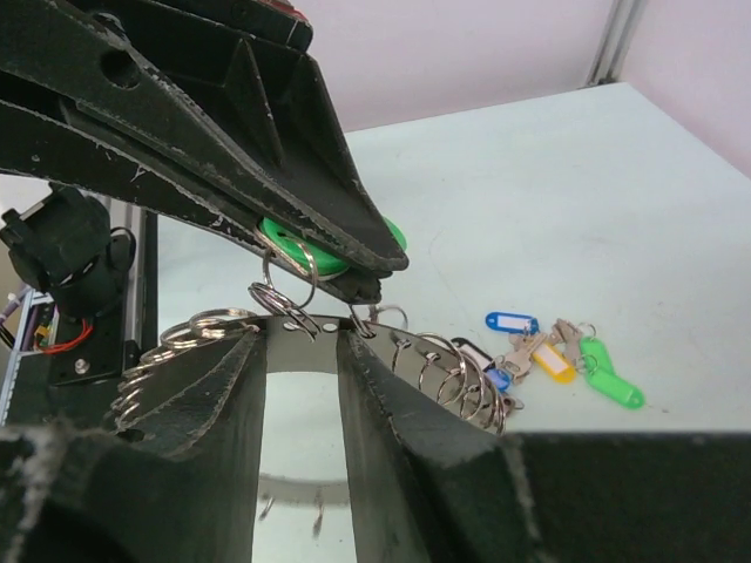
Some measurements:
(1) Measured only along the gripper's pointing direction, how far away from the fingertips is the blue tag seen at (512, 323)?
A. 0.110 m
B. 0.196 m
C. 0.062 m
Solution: B. 0.196 m
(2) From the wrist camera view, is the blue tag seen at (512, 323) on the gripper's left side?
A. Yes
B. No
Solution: B. No
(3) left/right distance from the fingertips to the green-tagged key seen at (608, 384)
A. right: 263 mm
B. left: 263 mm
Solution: A. right: 263 mm
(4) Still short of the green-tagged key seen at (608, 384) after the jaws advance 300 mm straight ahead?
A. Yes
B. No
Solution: B. No
